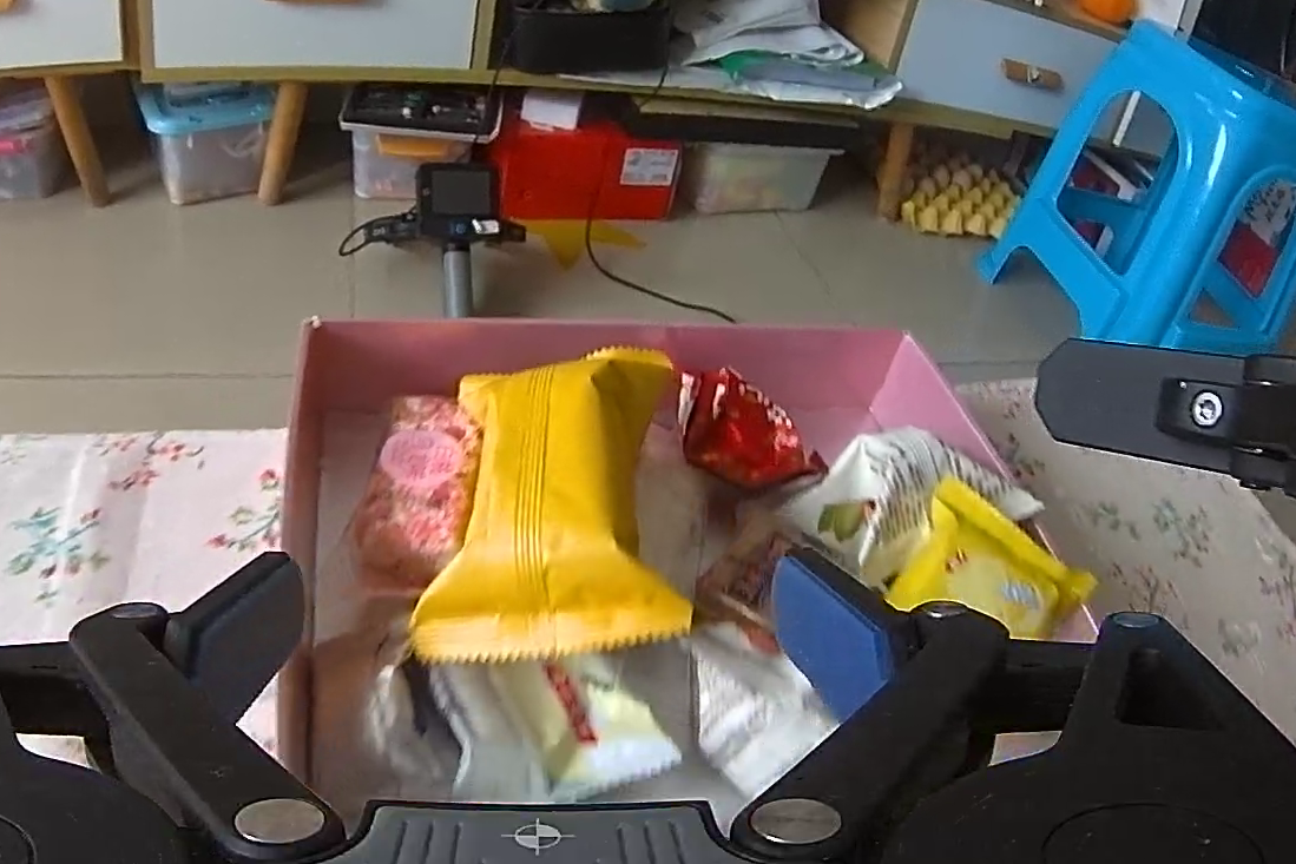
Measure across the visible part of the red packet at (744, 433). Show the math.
True size ≈ 3.6 cm
Endpoints: (709, 476), (772, 400)
Size in pixels = √((772 - 709)² + (476 - 400)²) = 99 px
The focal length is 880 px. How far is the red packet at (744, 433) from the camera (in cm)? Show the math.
Distance = focal length × true size / size in pixels = 880 × 3.6 / 99 = 32.0 cm
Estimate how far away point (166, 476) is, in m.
0.30
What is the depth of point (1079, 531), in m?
0.34
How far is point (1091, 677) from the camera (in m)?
0.07
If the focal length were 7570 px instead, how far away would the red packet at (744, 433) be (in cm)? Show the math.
Distance = focal length × true size / size in pixels = 7570 × 3.6 / 99 = 275.3 cm
